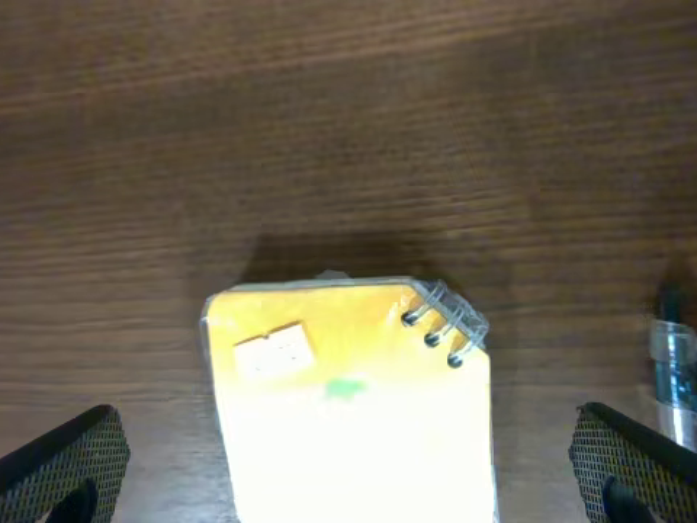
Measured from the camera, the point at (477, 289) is 0.14 m away.
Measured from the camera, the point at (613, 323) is 0.13 m away.
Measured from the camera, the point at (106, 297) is 0.16 m away.
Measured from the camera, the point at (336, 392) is 0.13 m away.
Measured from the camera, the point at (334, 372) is 0.13 m away.
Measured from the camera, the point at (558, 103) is 0.13 m away.
